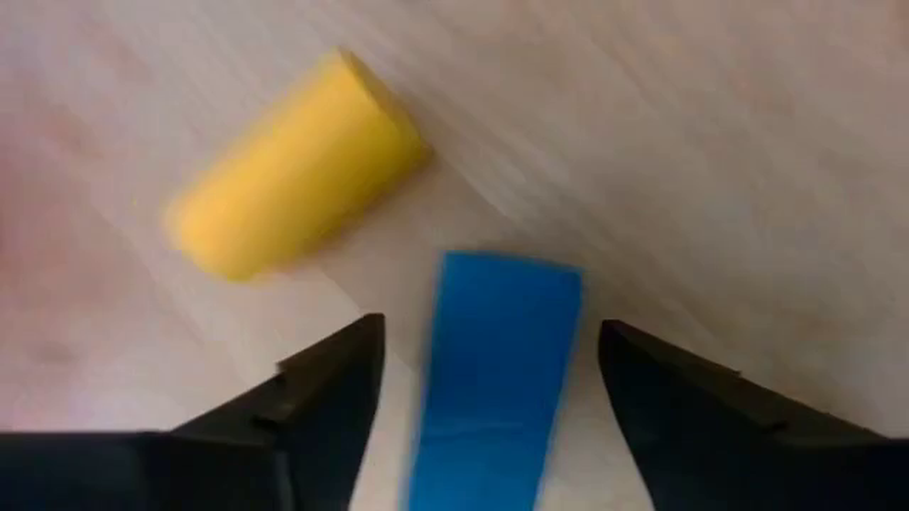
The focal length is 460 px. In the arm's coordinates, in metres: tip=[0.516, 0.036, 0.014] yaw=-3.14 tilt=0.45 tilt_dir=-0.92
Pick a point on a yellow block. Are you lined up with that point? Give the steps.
Yellow block: at (291, 171)
Spot straight below the gripper: (500, 340)
Offset right in the image: about -0.046 m
Offset up in the image: about 0.040 m
Image right, in the arm's axes = (cos(yaw), sin(yaw)) = (cos(-3.14), sin(-3.14)) = (-1.000, -0.002)
Image up, in the arm's axes = (-sin(yaw), cos(yaw)) = (0.002, -1.000)
Move = offset right * image right + offset up * image up = -0.046 * (-1.000, -0.002) + 0.040 * (0.002, -1.000) = (0.046, -0.040) m
New position = tip + move = (0.516, 0.036) + (0.046, -0.040) = (0.562, -0.004) m
Length of the move = sqrt(0.046^2 + (-0.040)^2) = 0.061 m
Lined up (within 0.02 m)? 0.061 >= 0.02, so no
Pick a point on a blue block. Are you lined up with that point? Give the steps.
Blue block: at (497, 371)
Spot straight below the gripper: (500, 340)
Offset right in the image: about 0.003 m
Offset up in the image: about -0.003 m
Image right, in the arm's axes = (cos(yaw), sin(yaw)) = (cos(-3.14), sin(-3.14)) = (-1.000, -0.002)
Image up, in the arm's axes = (-sin(yaw), cos(yaw)) = (0.002, -1.000)
Move = offset right * image right + offset up * image up = 0.003 * (-1.000, -0.002) + (-0.003) * (0.002, -1.000) = (-0.003, 0.003) m
New position = tip + move = (0.516, 0.036) + (-0.003, 0.003) = (0.513, 0.039) m
Length of the move = sqrt((-0.003)^2 + 0.003^2) = 0.004 m
Lined up (within 0.02 m)? 0.004 < 0.02, so yes
